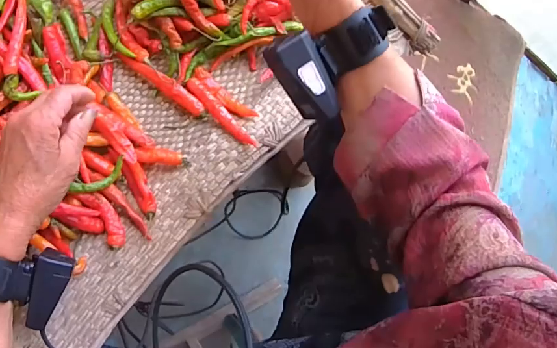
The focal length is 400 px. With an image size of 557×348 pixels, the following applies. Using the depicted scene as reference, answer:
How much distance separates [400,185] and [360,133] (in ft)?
0.17

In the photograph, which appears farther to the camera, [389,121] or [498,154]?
[498,154]

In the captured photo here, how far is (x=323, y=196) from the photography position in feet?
1.36

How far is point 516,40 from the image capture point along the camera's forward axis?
1.09 meters

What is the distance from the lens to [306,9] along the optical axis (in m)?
0.28

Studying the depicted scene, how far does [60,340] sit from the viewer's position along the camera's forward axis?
0.32 metres

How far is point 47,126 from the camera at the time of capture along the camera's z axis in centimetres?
26.3

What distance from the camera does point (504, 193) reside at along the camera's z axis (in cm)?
105.8

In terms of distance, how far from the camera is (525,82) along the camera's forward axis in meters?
1.15

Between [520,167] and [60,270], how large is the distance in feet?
4.02

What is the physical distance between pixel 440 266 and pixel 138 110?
0.34 metres

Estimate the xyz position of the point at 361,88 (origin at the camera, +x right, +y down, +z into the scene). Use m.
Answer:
(0.064, -0.063, 0.293)

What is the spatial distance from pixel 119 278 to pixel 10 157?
166mm

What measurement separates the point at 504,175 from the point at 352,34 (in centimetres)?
101.5

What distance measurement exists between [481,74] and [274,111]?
2.907 feet

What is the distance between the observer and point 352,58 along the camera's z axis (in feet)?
0.93

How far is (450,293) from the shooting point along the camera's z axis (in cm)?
24.2

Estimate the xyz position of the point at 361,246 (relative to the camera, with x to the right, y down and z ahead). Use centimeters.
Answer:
(8.4, 7.3, 39.1)

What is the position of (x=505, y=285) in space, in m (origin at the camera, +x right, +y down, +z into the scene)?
(0.139, 0.073, 0.209)
